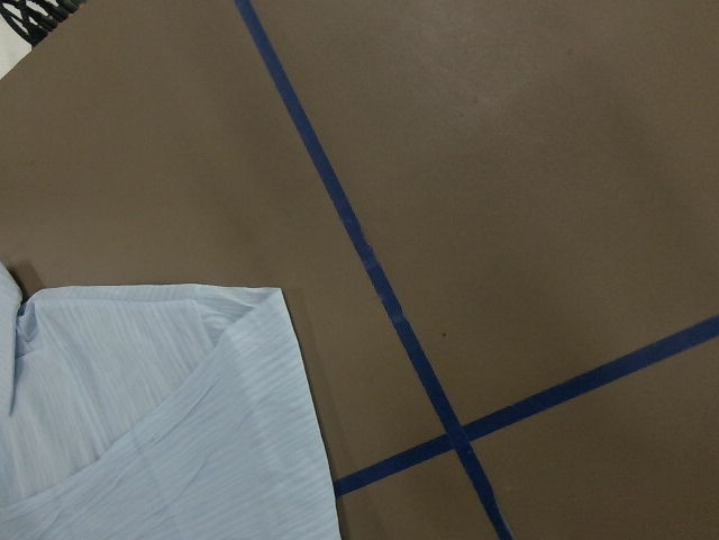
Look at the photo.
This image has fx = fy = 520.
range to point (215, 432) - 35.7cm
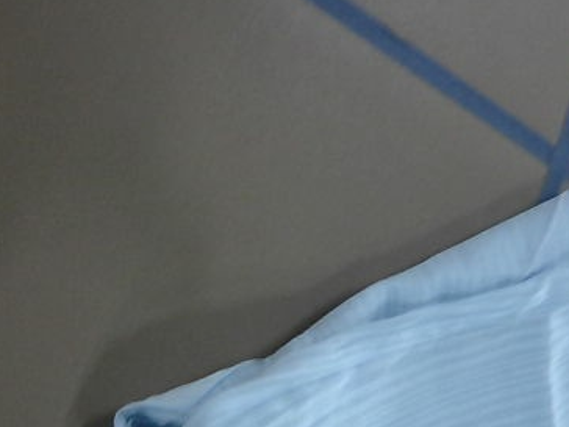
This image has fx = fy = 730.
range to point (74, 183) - 22.0cm
